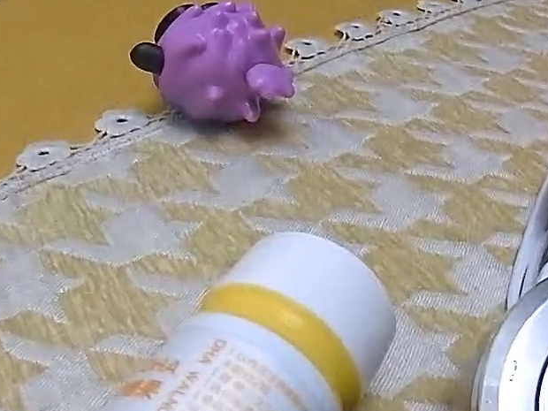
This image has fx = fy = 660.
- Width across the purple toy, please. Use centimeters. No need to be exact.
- 5 cm.
